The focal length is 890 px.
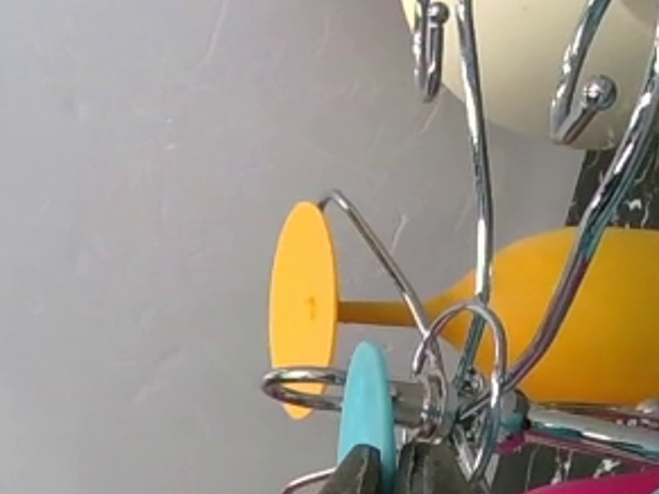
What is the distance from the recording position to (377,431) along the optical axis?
0.462ft

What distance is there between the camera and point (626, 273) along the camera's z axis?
320mm

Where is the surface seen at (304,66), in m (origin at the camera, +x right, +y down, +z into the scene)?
(-0.018, -0.142, 0.744)

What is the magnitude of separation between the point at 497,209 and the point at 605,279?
0.491m

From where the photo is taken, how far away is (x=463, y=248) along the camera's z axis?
2.650 feet

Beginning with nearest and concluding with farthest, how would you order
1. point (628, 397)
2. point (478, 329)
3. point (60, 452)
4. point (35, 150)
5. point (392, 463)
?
point (392, 463)
point (478, 329)
point (628, 397)
point (35, 150)
point (60, 452)

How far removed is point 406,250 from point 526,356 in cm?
60.3

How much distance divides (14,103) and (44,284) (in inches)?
5.38

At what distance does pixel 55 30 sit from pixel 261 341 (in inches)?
11.26

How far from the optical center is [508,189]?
2.626 ft

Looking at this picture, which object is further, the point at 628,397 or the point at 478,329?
the point at 628,397

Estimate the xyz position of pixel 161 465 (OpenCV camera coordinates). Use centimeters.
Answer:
(-14.5, 19.0, 78.0)

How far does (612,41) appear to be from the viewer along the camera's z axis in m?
0.445

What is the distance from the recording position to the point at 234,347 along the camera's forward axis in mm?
775

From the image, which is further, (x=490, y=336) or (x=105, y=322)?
(x=105, y=322)

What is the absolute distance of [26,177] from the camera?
709 mm

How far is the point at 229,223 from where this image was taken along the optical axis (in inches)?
29.66
